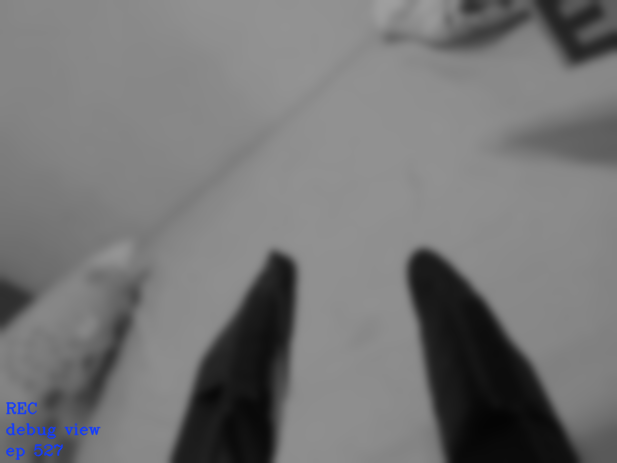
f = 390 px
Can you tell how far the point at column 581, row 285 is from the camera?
Roughly 207mm.
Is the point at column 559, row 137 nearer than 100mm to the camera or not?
No.
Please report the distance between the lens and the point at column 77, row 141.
Roughly 934mm.
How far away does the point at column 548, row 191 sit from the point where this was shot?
Roughly 258mm.
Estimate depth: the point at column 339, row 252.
Roughly 389mm.
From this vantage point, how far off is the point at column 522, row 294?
Roughly 227mm.
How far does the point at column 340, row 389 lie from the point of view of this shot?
Roughly 279mm.
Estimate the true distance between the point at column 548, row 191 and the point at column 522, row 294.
Roughly 78mm.
